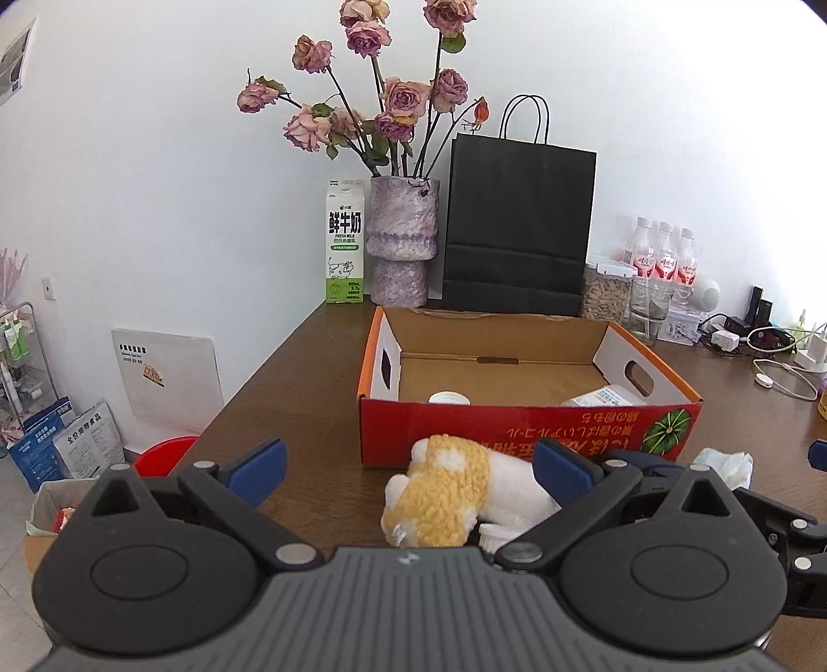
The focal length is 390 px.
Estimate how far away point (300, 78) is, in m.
0.650
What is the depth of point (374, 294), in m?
0.726
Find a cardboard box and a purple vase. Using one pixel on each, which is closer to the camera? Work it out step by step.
Cardboard box: at (518, 367), depth ≈ 50.9 cm
Purple vase: at (400, 232), depth ≈ 64.4 cm
Depths: 50.9 < 64.4
Closer to the camera: cardboard box
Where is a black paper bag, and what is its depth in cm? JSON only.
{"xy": [518, 199], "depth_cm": 61.8}
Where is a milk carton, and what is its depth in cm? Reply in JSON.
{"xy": [346, 194], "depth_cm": 65.8}
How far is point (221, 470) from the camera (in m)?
0.099
